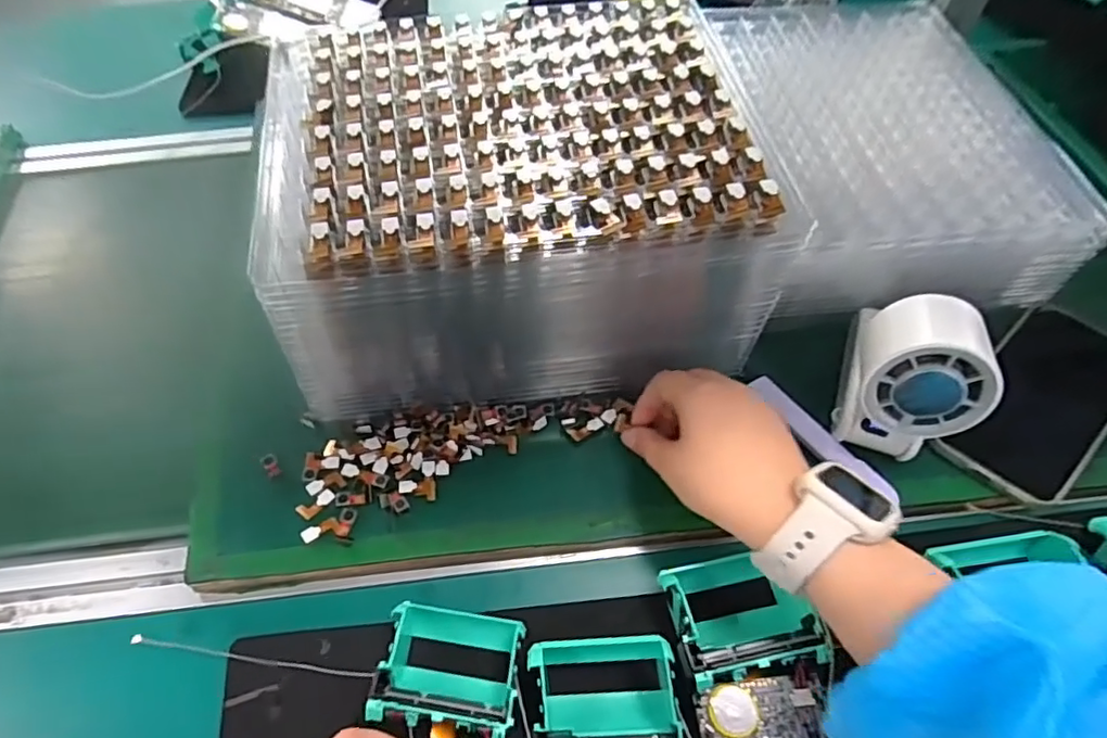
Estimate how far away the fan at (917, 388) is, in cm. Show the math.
Edge pixels: (840, 380), (1003, 379)
Real size ≈ 9.4 cm
Size in pixels = √((1003 - 840)² + (380 - 379)²) = 163 px
Focal length ≈ 630 px
Distance = focal length × real size / size in pixels = 630 × 9.4 / 163 = 36.3 cm
